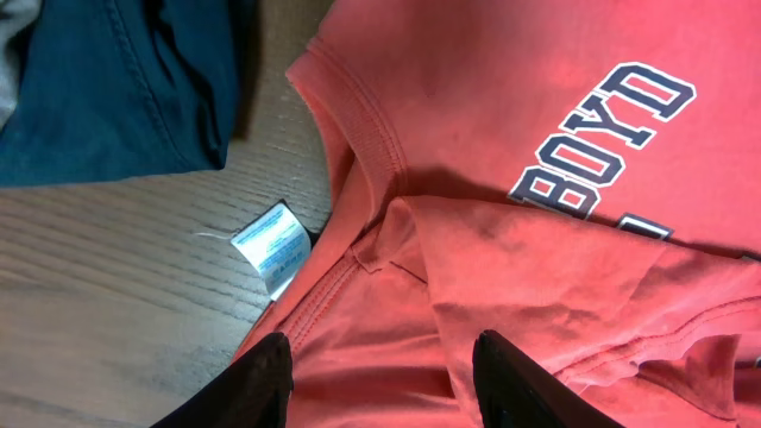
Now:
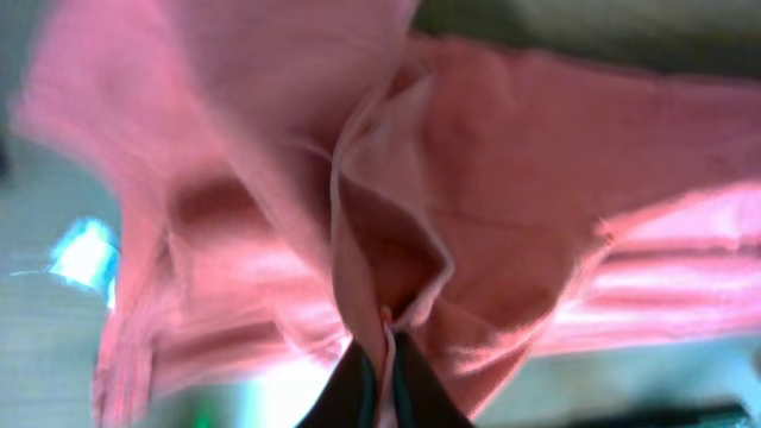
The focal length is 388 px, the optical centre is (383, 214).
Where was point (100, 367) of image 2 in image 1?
hidden
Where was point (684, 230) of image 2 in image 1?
out of view
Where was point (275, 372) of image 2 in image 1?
out of view
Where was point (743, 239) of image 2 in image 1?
out of view
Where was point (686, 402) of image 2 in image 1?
out of view
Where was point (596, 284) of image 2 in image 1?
out of view
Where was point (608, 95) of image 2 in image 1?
out of view
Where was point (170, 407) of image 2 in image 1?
out of view
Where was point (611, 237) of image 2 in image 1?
out of view
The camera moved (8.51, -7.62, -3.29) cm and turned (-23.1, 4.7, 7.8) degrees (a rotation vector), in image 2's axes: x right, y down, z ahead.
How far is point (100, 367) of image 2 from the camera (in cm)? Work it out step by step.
Same point in image 1: hidden, so can't triangulate
Estimated depth ≈ 25.4 cm
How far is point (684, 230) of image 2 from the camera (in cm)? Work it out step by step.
Same point in image 1: out of view, so can't triangulate
Estimated depth ≈ 30.1 cm
